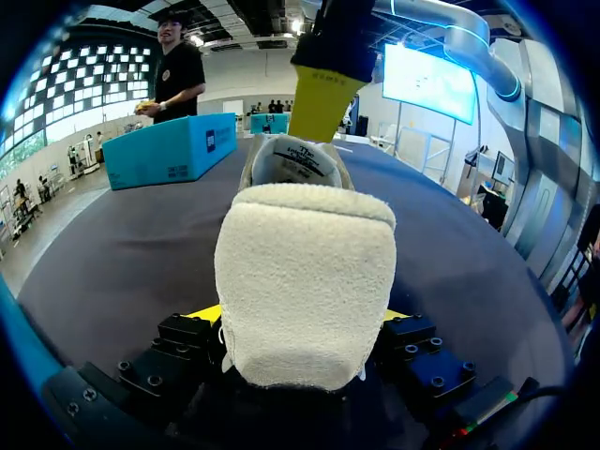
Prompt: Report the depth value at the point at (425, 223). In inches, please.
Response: Somewhere near 10.7 inches.

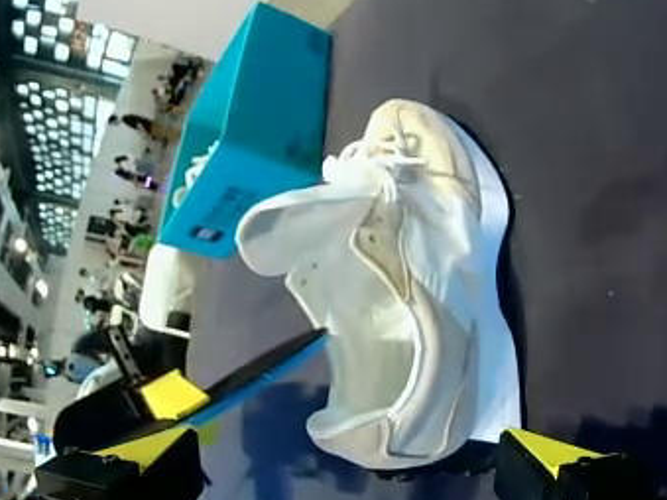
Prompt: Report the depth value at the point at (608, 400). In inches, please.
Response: Somewhere near 7.0 inches.

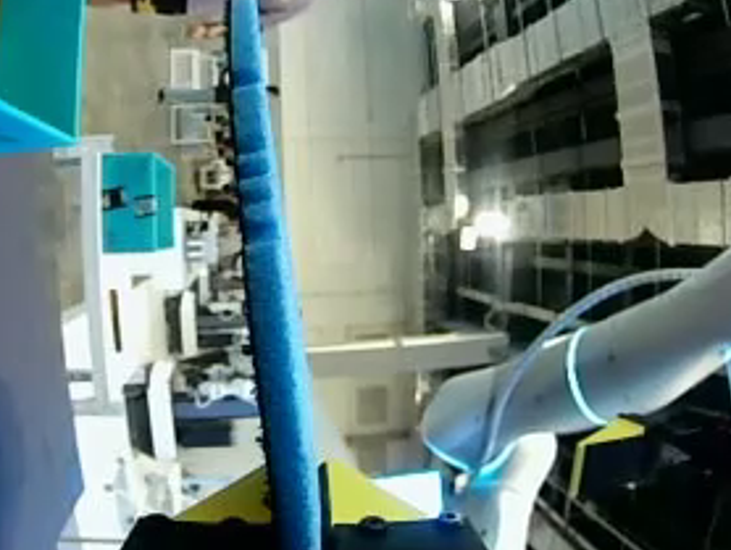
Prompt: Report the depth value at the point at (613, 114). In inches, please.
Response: Somewhere near 232.5 inches.

